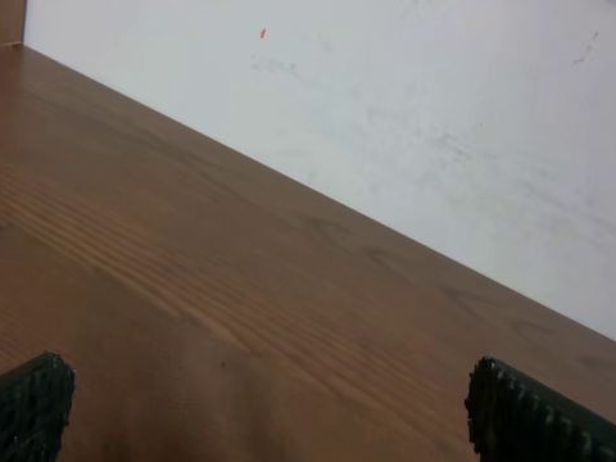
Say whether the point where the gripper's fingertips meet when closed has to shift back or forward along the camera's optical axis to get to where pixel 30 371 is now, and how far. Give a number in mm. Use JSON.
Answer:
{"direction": "back", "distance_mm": 17}

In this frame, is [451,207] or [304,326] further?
[451,207]

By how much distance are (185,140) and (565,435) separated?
1.853 feet

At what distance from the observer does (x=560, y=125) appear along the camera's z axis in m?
0.537

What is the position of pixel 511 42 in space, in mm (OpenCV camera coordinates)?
(239, -222, 510)

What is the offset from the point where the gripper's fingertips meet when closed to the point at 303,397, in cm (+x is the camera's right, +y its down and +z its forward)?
(0.5, 8.9, 21.4)

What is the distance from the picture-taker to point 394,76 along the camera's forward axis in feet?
1.781

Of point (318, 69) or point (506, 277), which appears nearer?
point (318, 69)

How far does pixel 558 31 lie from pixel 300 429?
51.4 cm

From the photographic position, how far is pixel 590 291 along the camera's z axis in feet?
2.035

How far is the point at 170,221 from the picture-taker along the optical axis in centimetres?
40.9

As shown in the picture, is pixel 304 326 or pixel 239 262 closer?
pixel 304 326

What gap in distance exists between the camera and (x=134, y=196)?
16.28 inches

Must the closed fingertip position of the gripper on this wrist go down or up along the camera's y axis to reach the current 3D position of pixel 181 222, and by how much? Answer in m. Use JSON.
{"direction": "up", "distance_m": 0.042}

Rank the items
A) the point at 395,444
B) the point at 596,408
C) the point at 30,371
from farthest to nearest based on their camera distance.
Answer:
the point at 596,408, the point at 395,444, the point at 30,371

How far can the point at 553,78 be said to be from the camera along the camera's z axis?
1.701 ft

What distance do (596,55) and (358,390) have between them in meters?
0.469

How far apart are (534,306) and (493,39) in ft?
1.209

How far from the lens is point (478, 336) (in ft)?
1.594

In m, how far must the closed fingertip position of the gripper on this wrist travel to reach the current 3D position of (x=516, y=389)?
0.050

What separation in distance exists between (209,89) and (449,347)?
0.456 meters

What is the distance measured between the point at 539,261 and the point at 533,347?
145mm

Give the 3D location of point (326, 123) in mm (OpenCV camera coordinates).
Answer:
(24, -148, 581)

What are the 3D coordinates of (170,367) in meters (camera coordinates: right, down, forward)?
(-0.094, 0.093, 0.277)

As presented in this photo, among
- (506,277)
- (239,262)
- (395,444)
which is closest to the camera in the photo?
(395,444)

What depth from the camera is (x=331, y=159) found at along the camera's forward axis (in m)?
0.601

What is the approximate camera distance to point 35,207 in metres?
0.341
